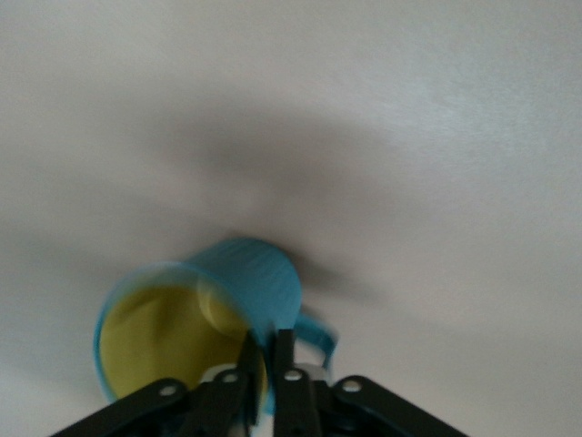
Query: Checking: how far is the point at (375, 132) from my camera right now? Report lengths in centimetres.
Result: 19.8 centimetres, roughly.
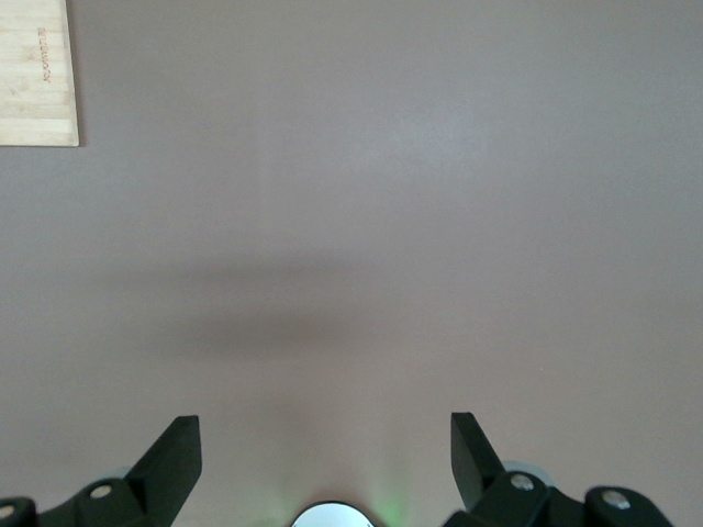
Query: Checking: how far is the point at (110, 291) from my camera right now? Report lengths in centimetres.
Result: 65.4 centimetres, roughly.
